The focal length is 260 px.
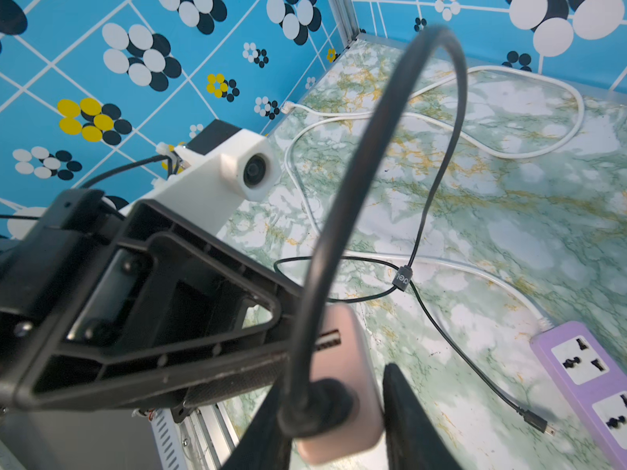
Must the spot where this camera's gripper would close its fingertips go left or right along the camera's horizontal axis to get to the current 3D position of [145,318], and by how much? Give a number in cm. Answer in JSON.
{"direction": "left", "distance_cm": 6.5}

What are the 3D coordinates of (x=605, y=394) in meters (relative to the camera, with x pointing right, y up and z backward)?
(0.272, -0.140, -0.228)

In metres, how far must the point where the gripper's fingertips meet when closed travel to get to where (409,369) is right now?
0.285

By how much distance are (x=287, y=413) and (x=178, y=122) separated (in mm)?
658

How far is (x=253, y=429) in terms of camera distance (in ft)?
0.209

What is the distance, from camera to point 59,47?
0.442 meters

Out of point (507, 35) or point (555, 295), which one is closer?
point (555, 295)

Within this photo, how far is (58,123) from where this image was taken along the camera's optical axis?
486 mm

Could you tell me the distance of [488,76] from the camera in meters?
0.449

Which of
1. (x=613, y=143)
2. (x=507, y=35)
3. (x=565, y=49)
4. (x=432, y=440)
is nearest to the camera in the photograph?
(x=432, y=440)

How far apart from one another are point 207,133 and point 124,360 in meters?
0.121

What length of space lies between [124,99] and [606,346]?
0.798 metres

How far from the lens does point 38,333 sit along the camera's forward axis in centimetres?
8.4

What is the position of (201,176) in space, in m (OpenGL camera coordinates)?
(-0.059, 0.029, -0.143)

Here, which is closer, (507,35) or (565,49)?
(565,49)

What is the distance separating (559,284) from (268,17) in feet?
2.296

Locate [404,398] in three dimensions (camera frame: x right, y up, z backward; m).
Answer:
(0.026, -0.043, -0.074)

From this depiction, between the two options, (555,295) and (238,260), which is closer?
(238,260)

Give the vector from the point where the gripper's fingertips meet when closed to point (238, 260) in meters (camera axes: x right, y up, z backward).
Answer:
(-0.034, 0.040, -0.002)

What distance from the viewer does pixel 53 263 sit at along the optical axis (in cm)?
8.9

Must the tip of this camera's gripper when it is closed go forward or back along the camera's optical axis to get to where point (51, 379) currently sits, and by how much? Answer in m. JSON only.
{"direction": "back", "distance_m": 0.017}

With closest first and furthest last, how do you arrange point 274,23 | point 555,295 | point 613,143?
point 555,295
point 613,143
point 274,23

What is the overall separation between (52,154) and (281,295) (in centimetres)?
63.4

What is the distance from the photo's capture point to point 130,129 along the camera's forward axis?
54.7 cm

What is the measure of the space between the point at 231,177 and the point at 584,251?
1.330 ft

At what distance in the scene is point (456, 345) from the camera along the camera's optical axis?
0.318 m

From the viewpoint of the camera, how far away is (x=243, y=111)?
2.143 feet
